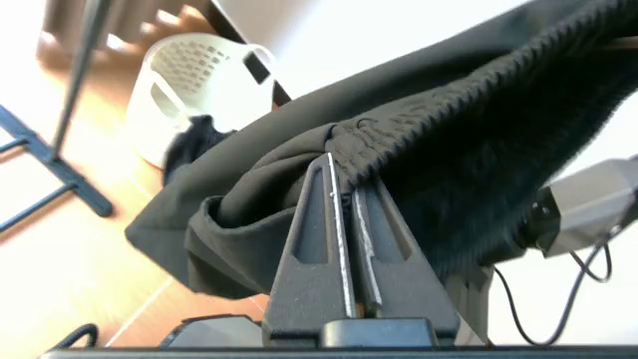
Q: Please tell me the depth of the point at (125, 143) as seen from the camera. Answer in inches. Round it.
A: 41
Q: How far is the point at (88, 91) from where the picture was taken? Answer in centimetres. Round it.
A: 103
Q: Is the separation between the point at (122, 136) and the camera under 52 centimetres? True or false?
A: false
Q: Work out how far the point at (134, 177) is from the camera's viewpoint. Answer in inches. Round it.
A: 40
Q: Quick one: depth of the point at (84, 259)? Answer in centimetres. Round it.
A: 85
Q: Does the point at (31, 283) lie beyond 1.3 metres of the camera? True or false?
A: false
